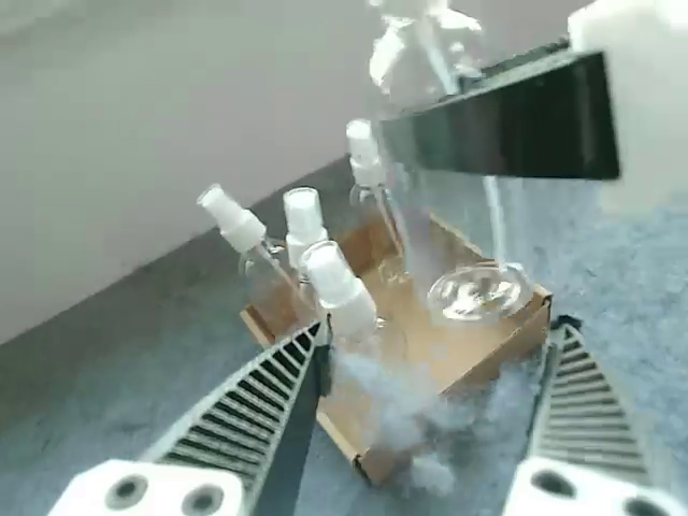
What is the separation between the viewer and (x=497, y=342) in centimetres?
31.0

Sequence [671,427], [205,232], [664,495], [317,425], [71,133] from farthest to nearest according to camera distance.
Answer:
[205,232] > [71,133] > [317,425] > [671,427] > [664,495]

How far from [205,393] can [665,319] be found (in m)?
0.303

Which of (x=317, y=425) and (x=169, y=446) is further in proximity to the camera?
(x=317, y=425)

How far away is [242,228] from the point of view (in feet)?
0.933

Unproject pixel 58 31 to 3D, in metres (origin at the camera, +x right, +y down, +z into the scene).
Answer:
(-0.218, -0.173, 0.371)

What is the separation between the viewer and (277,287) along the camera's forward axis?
32.4 cm

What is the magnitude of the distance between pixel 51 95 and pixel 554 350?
1.408ft

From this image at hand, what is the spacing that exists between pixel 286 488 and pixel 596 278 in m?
0.292

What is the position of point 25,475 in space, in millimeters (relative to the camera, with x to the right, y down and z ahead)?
(-228, 156, 346)

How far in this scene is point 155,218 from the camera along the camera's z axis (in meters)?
0.488

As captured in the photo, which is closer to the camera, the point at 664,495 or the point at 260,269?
the point at 664,495

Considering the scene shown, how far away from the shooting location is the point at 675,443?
0.246 metres

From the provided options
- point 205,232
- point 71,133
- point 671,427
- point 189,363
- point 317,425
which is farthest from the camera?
point 205,232

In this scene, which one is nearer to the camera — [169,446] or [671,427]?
[169,446]

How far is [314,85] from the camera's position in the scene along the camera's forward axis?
1.612 ft

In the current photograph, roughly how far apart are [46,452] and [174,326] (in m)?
0.125

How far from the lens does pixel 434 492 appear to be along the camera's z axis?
10.35 inches

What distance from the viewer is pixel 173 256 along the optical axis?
18.57 inches

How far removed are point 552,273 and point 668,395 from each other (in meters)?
0.101

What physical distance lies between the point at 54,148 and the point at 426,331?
34.4 cm

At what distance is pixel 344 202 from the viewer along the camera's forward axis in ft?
1.481

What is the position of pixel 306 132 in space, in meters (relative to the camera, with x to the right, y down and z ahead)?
(-0.039, -0.133, 0.516)
